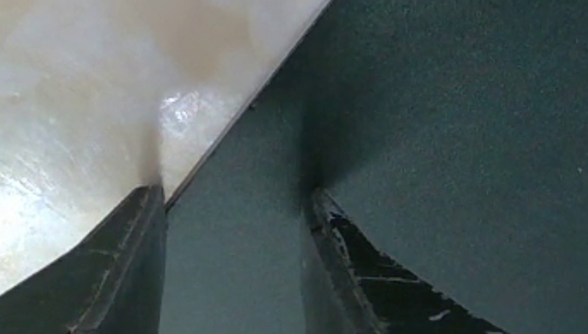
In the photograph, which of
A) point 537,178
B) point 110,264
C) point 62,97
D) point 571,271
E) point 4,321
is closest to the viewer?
point 4,321

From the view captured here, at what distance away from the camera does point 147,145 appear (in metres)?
0.14

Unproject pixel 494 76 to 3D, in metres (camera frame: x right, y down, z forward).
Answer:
(0.037, -0.017, 0.140)

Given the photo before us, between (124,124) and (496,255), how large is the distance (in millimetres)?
88

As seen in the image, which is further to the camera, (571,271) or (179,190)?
(571,271)

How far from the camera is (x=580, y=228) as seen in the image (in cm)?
16.9

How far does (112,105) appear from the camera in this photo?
134 millimetres

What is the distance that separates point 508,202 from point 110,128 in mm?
84

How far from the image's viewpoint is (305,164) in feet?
0.48

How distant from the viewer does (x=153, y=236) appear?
4.79 inches

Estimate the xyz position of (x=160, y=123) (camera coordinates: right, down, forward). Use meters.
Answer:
(-0.025, -0.008, 0.138)

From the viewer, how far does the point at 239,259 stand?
163 mm

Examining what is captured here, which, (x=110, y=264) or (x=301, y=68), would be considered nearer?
(x=110, y=264)

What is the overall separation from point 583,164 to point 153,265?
9.0cm

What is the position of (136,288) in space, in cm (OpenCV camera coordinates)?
(-2.2, 1.7, 10.3)

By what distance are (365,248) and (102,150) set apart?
0.06 m

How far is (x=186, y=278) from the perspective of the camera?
0.539 ft

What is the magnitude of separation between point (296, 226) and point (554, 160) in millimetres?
54

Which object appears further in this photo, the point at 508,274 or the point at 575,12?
the point at 508,274

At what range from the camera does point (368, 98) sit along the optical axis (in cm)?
14.0

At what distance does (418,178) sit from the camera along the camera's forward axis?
0.15 metres

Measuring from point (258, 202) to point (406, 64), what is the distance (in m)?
0.04

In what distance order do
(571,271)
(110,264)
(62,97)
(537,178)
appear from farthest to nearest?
(571,271) → (537,178) → (62,97) → (110,264)
